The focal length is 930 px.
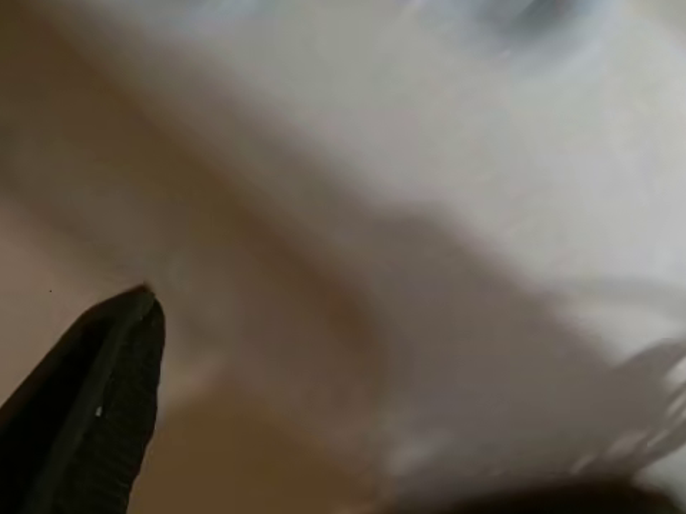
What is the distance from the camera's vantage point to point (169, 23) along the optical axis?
1.232 feet

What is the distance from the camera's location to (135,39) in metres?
0.379

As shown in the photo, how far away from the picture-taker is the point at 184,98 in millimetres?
399

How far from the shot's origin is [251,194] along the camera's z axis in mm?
436
